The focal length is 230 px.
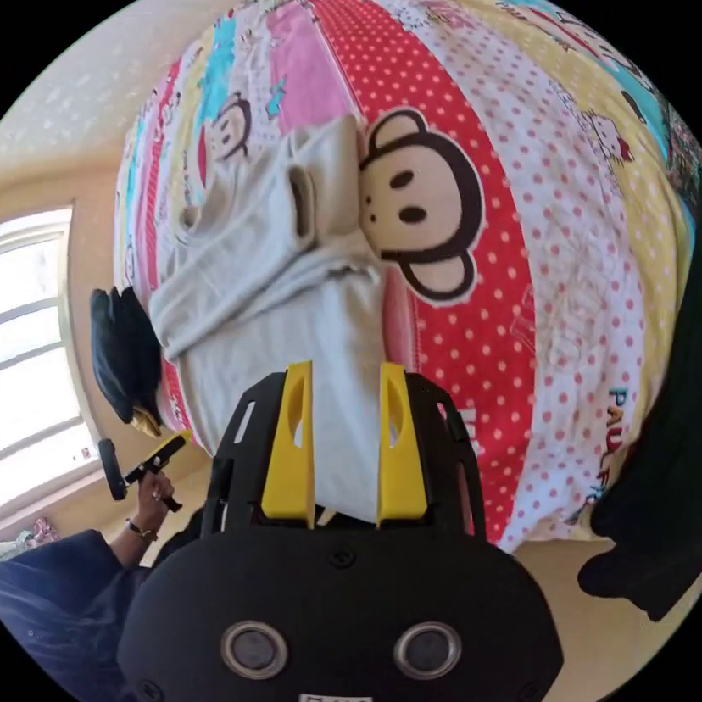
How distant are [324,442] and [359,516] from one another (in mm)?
117

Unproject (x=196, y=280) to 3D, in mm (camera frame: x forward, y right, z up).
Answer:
(317, -242, 117)

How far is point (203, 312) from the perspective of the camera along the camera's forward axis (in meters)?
0.325

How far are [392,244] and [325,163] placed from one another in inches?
4.09

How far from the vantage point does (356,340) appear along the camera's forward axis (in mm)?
216

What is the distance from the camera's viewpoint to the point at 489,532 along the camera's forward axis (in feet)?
0.599

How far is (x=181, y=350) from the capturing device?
36.7cm

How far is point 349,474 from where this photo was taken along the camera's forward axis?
10.16 inches

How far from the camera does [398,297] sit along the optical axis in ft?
0.686

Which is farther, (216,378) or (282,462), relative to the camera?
(216,378)

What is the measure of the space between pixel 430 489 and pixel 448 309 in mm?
162

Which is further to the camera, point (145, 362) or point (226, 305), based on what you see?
point (145, 362)

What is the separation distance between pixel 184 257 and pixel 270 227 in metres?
0.240

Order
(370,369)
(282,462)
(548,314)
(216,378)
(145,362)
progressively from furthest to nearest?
(145,362), (216,378), (370,369), (548,314), (282,462)

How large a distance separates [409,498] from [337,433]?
8.24 inches

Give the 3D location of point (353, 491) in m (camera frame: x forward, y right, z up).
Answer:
(0.259, 0.005, -0.173)

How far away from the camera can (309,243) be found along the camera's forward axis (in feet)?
0.627

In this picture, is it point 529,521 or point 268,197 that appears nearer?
point 529,521

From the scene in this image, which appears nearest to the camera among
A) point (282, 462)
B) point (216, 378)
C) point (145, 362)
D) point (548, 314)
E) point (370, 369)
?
point (282, 462)

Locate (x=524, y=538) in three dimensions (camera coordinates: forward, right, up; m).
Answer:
(0.162, 0.192, -0.195)

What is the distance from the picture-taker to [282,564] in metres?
0.037

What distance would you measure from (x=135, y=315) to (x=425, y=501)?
2.773 ft

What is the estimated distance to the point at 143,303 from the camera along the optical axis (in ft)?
1.802
